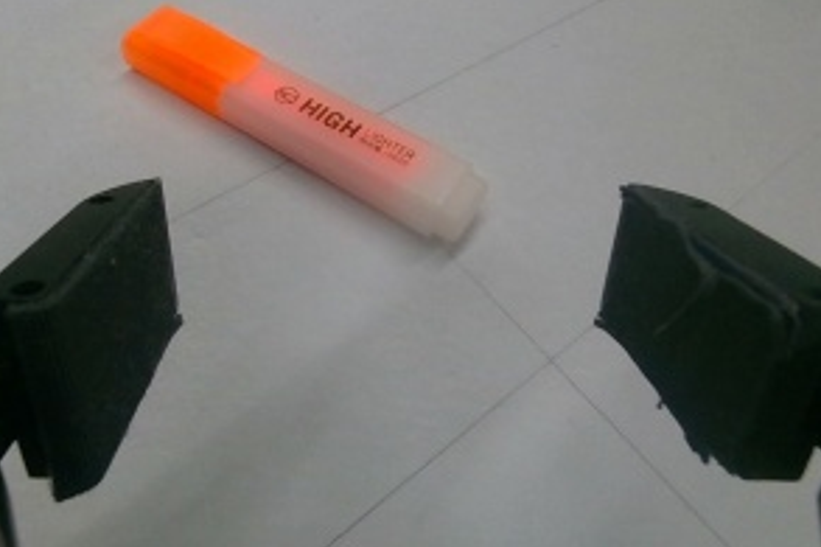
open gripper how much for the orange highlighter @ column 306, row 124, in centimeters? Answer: 2.2 cm
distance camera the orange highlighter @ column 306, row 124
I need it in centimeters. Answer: 17.5 cm
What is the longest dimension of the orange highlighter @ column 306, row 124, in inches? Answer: 4.8 in
